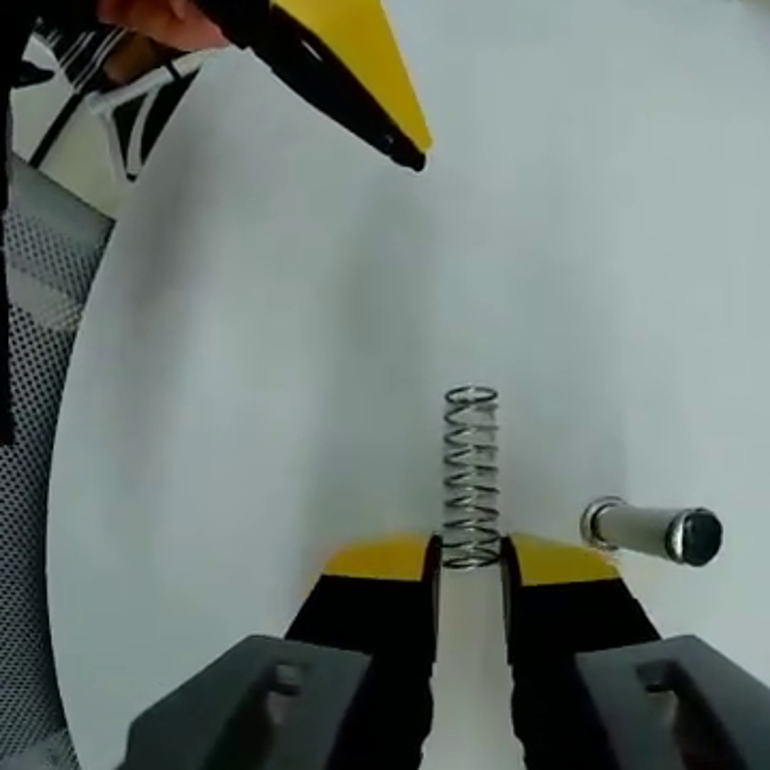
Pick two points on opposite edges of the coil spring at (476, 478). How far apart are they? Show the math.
Actual span ≈ 1.6 cm
Edge pixels: (443, 478), (497, 478)
Apparent span = 497 - 443 = 54 px
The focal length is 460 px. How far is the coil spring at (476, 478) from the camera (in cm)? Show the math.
Distance = focal length · actual span / apparent span = 460 · 1.6 / 54 = 13.6 cm
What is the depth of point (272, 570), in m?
0.120
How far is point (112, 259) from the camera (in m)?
0.163
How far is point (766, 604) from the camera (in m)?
0.112
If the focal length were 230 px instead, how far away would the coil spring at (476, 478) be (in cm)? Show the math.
Distance = focal length · actual span / apparent span = 230 · 1.6 / 54 = 6.8 cm
